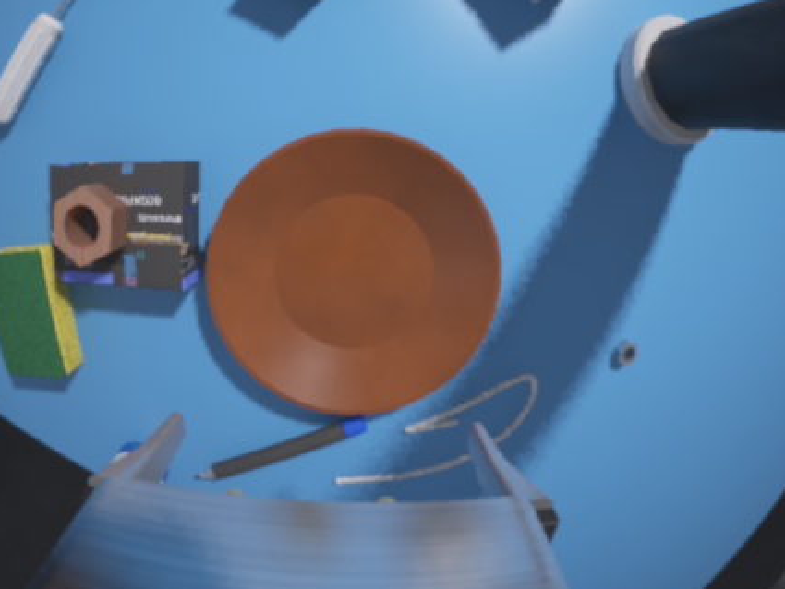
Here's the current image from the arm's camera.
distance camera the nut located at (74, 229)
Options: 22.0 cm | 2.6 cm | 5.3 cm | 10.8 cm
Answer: 22.0 cm
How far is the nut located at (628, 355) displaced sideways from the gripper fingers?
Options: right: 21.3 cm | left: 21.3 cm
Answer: right: 21.3 cm
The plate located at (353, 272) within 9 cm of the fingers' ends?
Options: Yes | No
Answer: No
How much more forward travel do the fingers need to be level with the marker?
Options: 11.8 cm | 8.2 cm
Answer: 11.8 cm
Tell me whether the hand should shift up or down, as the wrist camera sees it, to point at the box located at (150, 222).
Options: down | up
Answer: up
